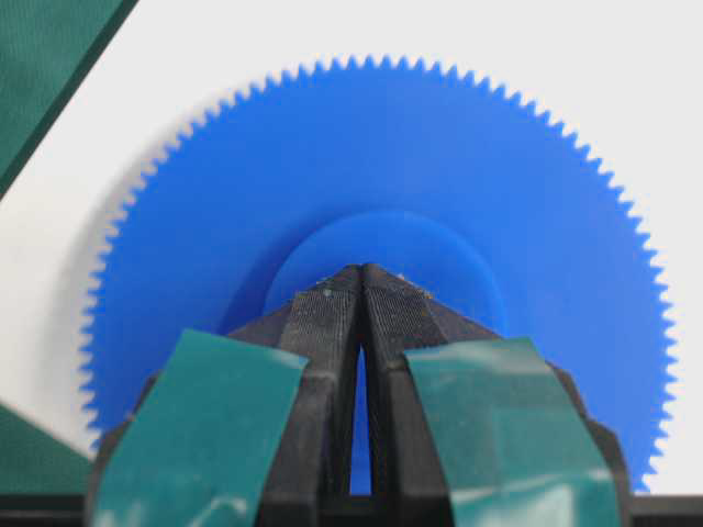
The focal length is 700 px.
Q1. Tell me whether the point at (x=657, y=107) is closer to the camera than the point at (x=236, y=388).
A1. no

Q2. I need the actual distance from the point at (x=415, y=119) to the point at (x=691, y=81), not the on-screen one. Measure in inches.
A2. 3.0 in

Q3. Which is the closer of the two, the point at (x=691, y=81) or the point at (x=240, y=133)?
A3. the point at (x=240, y=133)

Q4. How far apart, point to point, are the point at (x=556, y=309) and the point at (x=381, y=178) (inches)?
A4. 2.0 in

